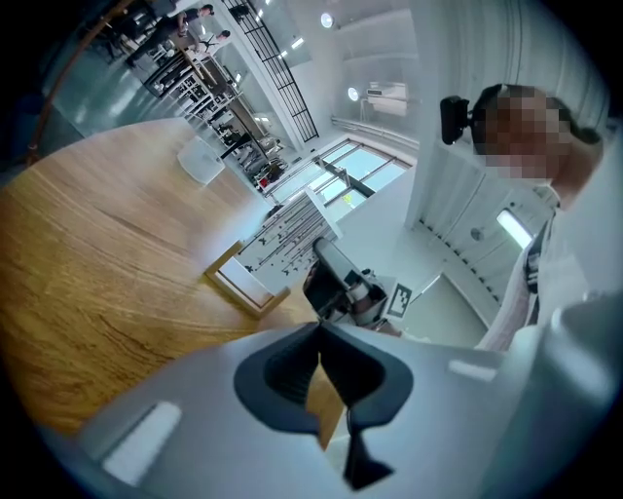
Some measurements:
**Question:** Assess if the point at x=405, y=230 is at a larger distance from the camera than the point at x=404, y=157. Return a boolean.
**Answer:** False

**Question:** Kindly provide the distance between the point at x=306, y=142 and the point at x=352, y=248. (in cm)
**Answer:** 514

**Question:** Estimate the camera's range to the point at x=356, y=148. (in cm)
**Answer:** 453

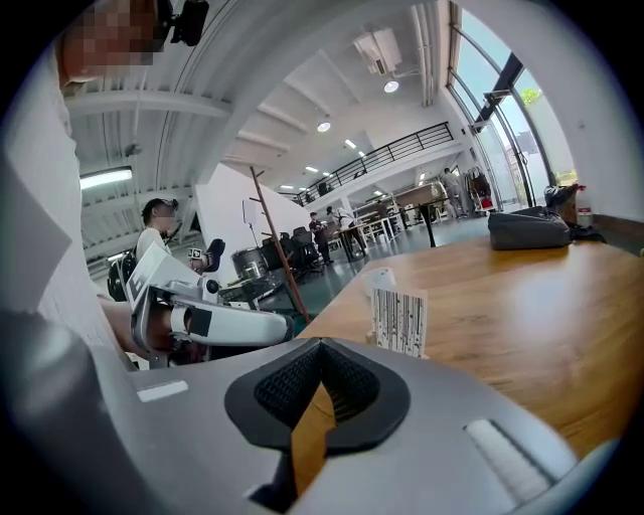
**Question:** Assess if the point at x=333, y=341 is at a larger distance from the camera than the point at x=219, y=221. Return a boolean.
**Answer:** False

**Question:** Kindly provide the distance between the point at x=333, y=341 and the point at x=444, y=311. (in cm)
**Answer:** 30

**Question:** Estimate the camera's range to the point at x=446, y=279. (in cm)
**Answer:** 38

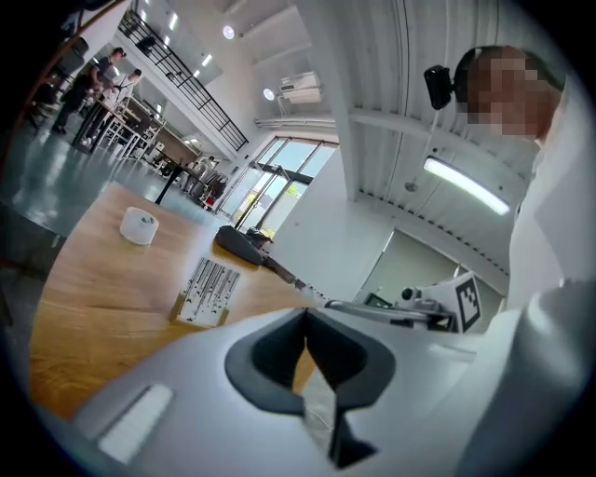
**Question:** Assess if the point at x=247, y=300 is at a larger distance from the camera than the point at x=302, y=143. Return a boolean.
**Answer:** False

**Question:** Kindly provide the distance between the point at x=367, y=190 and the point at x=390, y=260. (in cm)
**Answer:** 160

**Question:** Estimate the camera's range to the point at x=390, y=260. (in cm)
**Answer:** 261

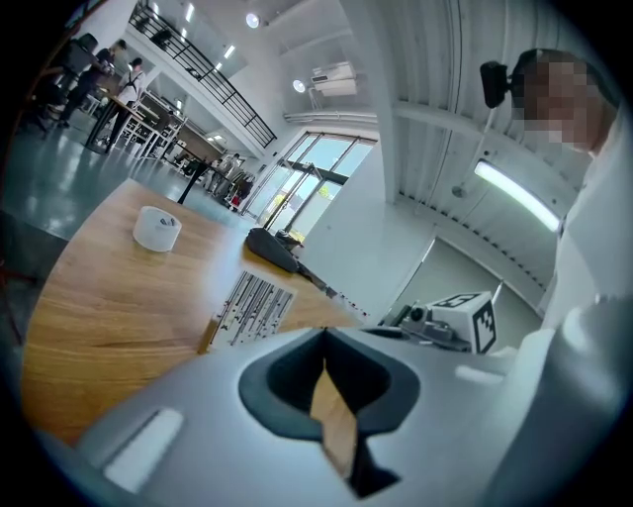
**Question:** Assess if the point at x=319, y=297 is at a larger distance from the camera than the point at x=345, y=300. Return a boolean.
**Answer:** False

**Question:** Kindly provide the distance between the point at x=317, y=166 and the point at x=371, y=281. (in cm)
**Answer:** 356

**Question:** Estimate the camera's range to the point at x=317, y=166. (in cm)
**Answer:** 409

